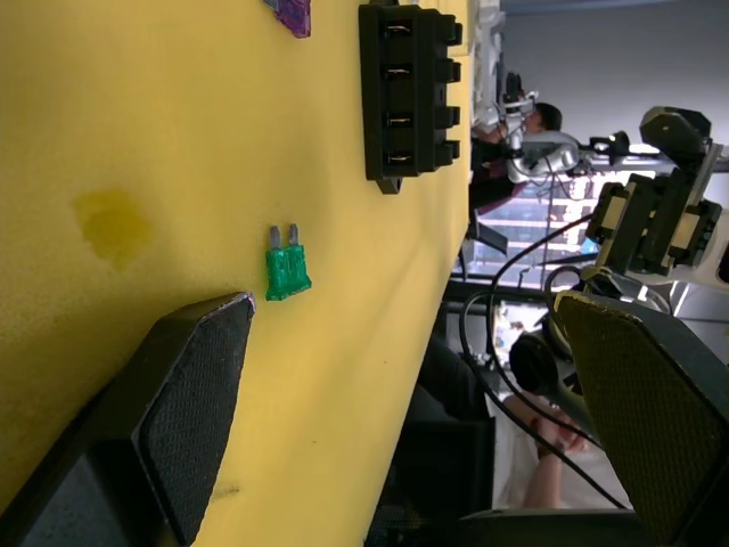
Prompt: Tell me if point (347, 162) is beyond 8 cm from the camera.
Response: Yes

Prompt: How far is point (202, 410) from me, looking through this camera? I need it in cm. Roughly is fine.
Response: It's about 7 cm away.

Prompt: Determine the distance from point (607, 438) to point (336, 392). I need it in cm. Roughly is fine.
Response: Just about 10 cm.

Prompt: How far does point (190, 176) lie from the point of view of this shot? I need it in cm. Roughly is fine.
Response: It's roughly 9 cm from the lens.

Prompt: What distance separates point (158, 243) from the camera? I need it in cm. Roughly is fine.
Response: Close to 8 cm.

